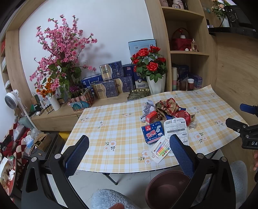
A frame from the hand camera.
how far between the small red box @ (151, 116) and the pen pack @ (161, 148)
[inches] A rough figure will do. Around 6 inches, point to point.
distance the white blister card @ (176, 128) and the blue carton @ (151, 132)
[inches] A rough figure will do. Roughly 5 inches.
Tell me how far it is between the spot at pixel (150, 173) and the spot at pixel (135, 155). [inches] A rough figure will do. I get 20 inches.
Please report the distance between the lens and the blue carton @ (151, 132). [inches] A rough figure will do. It's about 16 inches away.
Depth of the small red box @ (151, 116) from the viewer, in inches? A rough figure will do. Approximately 17 inches.
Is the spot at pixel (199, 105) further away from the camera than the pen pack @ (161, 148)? yes
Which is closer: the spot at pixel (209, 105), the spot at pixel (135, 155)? The spot at pixel (135, 155) is nearer the lens.
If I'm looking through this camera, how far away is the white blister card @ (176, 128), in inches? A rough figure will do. Looks like 16 inches.
